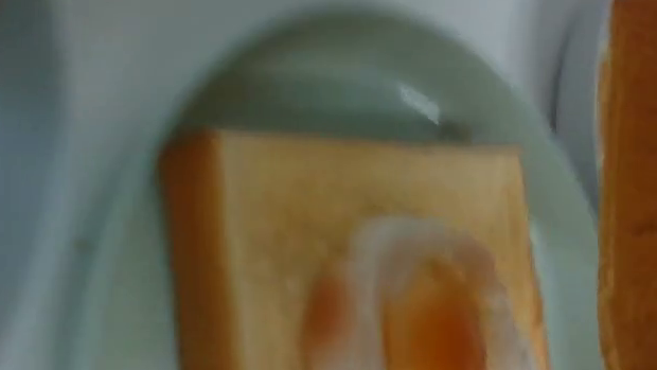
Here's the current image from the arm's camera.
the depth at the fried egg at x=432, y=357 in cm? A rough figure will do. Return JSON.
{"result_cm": 21}
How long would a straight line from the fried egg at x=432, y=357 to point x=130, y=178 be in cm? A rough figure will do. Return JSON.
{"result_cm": 8}
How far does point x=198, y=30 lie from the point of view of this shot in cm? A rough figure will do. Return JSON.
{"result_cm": 21}
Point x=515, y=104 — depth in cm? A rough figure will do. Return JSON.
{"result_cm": 27}
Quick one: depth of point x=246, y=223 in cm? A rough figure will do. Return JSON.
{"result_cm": 18}
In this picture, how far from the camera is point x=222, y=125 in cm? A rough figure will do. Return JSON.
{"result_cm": 21}
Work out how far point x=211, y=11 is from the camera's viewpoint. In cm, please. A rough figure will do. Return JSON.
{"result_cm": 21}
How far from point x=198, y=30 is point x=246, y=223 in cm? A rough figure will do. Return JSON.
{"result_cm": 5}
